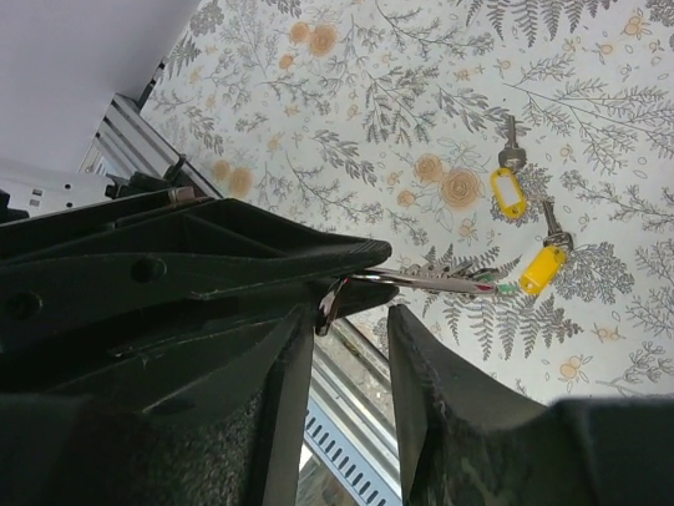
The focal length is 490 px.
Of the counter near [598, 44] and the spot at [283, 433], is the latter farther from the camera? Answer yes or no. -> no
